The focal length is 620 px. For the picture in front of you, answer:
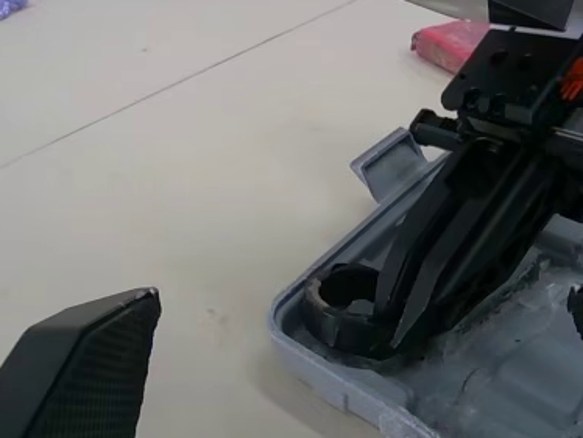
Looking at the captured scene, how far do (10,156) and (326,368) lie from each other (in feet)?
0.798

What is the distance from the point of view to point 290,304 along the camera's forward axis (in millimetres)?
208

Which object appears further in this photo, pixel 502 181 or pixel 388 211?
pixel 388 211

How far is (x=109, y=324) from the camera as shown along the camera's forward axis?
80 millimetres

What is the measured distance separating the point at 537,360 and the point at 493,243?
0.170 ft

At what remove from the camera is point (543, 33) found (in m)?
0.177

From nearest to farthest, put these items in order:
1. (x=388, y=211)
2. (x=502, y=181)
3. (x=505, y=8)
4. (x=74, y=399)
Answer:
(x=74, y=399) → (x=505, y=8) → (x=502, y=181) → (x=388, y=211)

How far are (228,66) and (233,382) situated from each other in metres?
0.261

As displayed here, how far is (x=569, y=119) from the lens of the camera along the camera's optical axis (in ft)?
0.551

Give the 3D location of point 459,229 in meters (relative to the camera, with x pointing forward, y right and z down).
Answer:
(0.176, 0.048, 0.003)

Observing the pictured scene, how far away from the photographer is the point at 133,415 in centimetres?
8.9

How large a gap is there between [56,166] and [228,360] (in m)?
0.171

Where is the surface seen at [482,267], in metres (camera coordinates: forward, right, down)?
(0.175, 0.055, 0.014)

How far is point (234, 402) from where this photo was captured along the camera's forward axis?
21.0 cm

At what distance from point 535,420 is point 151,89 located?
0.309m

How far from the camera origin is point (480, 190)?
0.590ft

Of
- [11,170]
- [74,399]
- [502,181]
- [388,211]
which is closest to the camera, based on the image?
[74,399]

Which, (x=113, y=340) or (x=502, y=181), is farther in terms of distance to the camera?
(x=502, y=181)

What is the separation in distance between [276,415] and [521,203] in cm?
10.5

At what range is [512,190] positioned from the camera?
173 mm

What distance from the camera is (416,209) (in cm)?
19.6

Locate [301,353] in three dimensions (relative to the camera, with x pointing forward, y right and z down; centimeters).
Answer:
(19.0, 0.3, 4.2)
